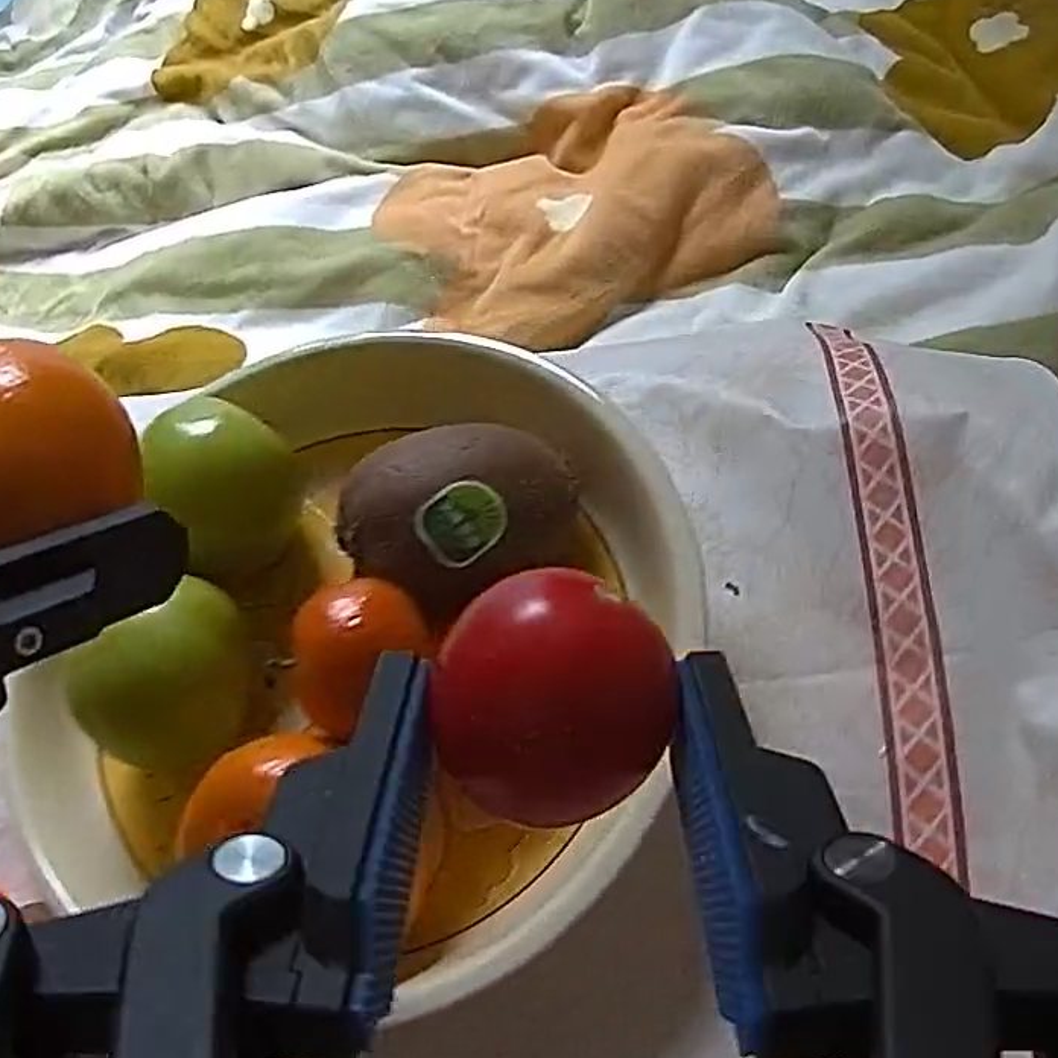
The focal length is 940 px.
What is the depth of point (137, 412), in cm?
36.5
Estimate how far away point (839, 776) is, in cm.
20.9
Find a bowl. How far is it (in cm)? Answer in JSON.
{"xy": [319, 392], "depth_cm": 28.8}
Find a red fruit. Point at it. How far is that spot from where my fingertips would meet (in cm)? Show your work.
Where the fingertips would meet: pixel (554, 703), depth ≈ 12.9 cm
Red fruit: pixel (557, 681), depth ≈ 10.5 cm
Forward = object depth - fingertip depth = 10.5 - 12.9 = -2.4 cm
Right of the fingertips ≈ 0.0 cm
Down from the fingertips ≈ -0.9 cm
Total distance = √(forward² + right² + down²) = √((-2.4)² + 0.0² + (-0.9)²) = 2.6 cm
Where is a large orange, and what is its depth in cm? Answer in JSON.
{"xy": [8, 441], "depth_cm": 13.8}
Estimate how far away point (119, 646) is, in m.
0.210
